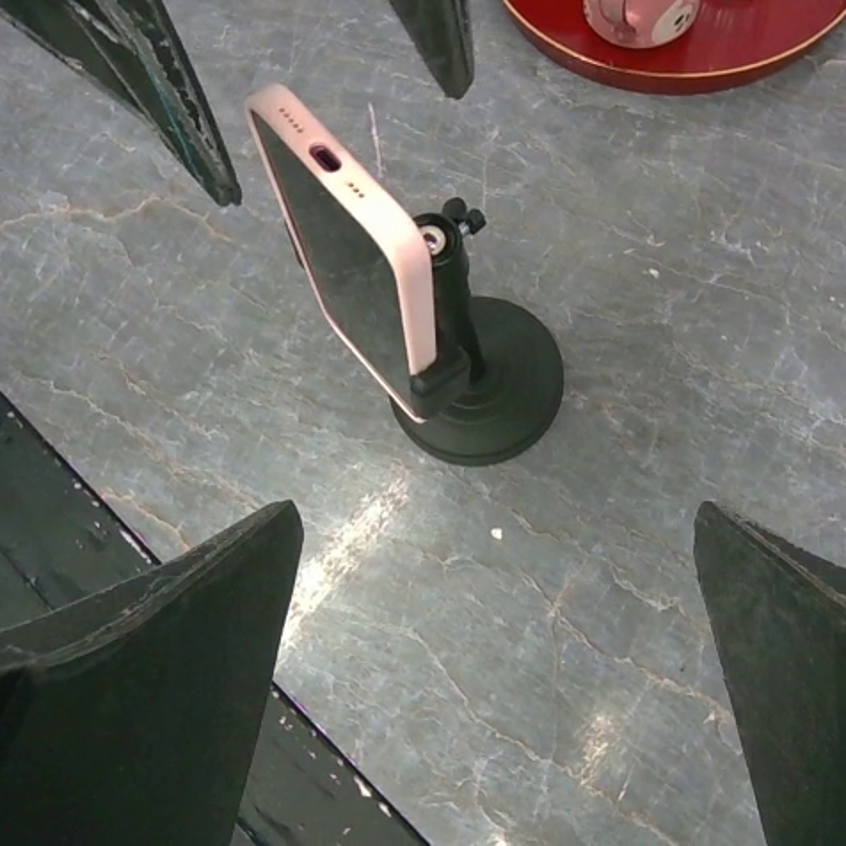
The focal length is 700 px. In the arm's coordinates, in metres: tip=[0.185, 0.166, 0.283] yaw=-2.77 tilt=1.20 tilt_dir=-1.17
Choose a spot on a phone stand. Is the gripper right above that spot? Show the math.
Phone stand: at (505, 409)
Where the gripper would land: (534, 610)
Error right in the picture ~ -0.015 m
Error up in the picture ~ 0.121 m
Picture right, in the arm's axes = (cos(yaw), sin(yaw)) = (cos(-2.77), sin(-2.77)) = (-0.932, -0.363)
Picture up, in the arm's axes = (-sin(yaw), cos(yaw)) = (0.363, -0.932)
Move = error right * picture right + error up * picture up = -0.015 * (-0.932, -0.363) + 0.121 * (0.363, -0.932) = (0.058, -0.107) m
Target = tip + move = (0.185, 0.166) + (0.058, -0.107) = (0.243, 0.059) m
Length of the move = sqrt(0.058**2 + (-0.107)**2) = 0.122 m
Lined up (within 0.02 m)? 0.122 >= 0.02, so no
